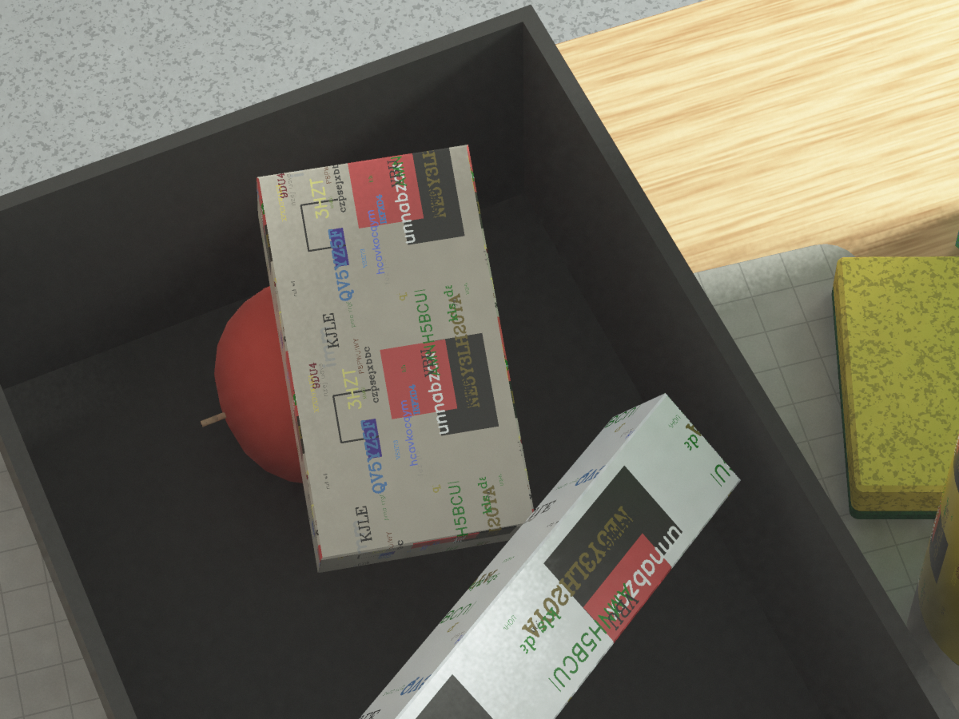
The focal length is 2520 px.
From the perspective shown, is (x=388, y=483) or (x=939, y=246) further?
(x=939, y=246)

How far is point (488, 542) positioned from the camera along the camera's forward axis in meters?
0.955

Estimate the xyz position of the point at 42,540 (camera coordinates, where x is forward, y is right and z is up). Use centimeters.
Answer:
(89.6, -15.6, -6.4)

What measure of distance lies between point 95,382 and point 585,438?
209 millimetres

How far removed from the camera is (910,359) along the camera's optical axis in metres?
1.035

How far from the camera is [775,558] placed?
95.8 centimetres

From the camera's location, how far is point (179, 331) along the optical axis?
3.533ft

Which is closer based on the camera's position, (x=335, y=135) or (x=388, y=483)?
(x=388, y=483)

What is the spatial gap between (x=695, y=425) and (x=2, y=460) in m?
0.290

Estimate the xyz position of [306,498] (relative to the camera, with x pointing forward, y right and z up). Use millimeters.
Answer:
(947, -65, -52)

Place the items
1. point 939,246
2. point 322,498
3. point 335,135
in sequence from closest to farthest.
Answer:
point 322,498, point 335,135, point 939,246

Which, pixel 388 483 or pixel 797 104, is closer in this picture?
pixel 388 483

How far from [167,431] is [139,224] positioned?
0.093 m

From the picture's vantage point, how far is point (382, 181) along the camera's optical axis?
916 mm

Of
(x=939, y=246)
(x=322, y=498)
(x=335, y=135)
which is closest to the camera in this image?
(x=322, y=498)

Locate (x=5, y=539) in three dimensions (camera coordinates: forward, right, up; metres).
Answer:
(1.028, -0.194, -0.074)

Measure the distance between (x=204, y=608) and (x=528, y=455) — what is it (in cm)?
14.7

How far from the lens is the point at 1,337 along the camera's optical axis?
1033 mm

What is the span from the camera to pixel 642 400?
3.456ft

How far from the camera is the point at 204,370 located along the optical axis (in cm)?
106.6

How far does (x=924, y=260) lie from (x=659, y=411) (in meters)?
0.212

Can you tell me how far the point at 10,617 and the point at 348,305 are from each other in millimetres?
212

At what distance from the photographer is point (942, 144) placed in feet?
3.704
